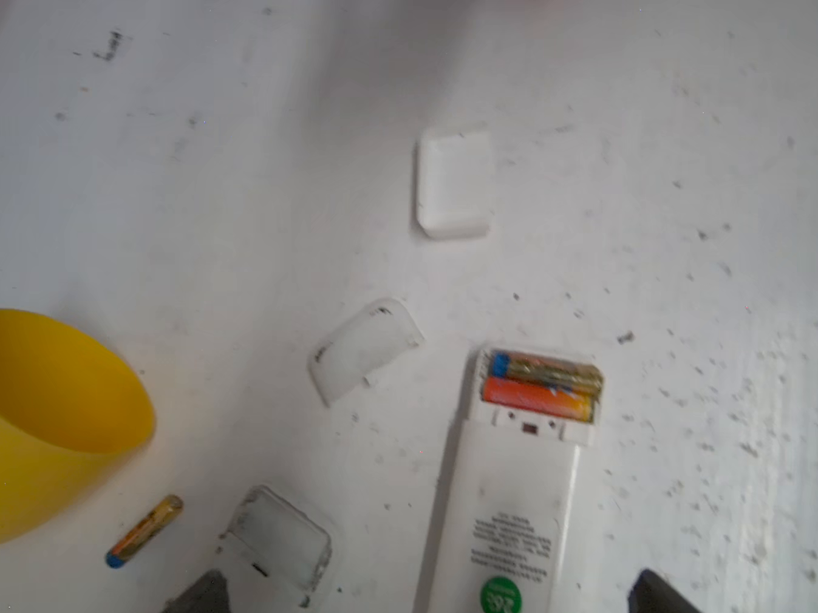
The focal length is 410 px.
- On a centred gripper, which side is a bumper pad against the batteries least needed, left or right?
= left
- The gripper is over the goblet and must go to the batteries. Which way across the image should it move, right or left?
= right
- Which way, left or right, should a helper shove the goblet, as seen by the camera, so the gap between it and the gripper grows?
= left
